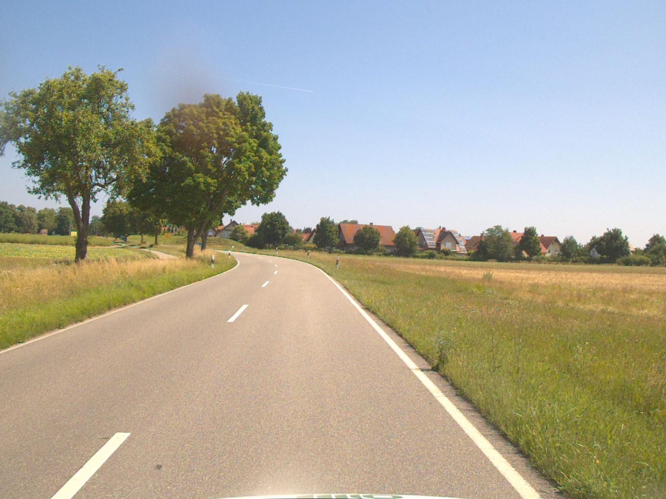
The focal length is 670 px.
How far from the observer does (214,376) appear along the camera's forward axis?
7.83 metres

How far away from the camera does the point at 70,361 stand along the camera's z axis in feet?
29.1

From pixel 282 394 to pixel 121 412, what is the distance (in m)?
1.68

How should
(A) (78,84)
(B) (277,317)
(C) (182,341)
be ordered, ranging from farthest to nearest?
1. (A) (78,84)
2. (B) (277,317)
3. (C) (182,341)

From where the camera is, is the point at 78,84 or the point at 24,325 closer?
the point at 24,325

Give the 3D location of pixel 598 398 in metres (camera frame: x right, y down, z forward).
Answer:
(2.43, 1.30, 6.23)

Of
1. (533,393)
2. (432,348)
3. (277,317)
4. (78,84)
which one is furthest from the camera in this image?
(78,84)

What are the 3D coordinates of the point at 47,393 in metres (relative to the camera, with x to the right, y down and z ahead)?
(-2.96, 1.42, 6.89)

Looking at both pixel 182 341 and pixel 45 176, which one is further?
pixel 45 176

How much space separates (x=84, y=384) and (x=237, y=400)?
1.89m

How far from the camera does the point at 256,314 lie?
1498 cm

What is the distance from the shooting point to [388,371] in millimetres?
8240

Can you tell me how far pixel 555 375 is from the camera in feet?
25.3

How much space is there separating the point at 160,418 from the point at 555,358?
544cm

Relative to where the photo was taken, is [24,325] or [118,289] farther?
[118,289]

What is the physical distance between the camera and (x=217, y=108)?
4753 cm

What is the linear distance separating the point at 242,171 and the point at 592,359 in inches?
1537

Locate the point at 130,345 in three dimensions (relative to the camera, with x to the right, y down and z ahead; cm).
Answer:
(-311, 140, 1022)

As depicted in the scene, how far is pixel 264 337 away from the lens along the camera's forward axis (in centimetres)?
1138

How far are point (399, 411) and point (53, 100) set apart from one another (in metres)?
20.7

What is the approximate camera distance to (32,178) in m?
24.0

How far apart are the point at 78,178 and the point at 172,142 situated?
73.8 feet

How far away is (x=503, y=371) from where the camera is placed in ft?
24.1
